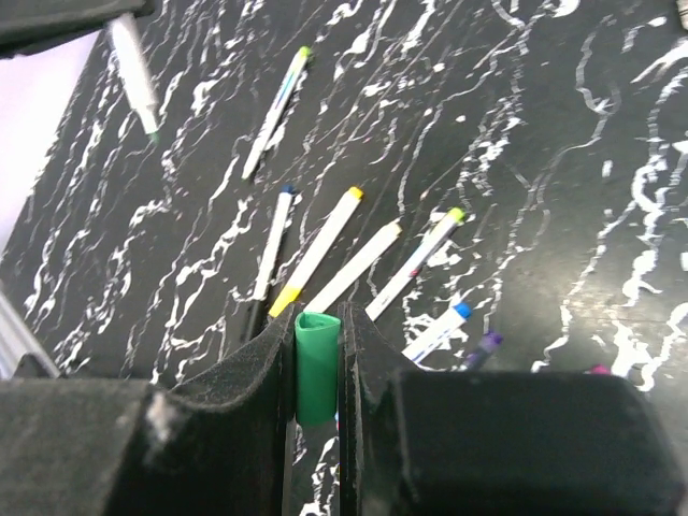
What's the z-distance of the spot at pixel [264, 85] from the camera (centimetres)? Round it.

40 centimeters

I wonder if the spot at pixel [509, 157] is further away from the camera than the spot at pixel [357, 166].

no

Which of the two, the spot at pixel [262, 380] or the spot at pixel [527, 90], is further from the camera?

the spot at pixel [527, 90]

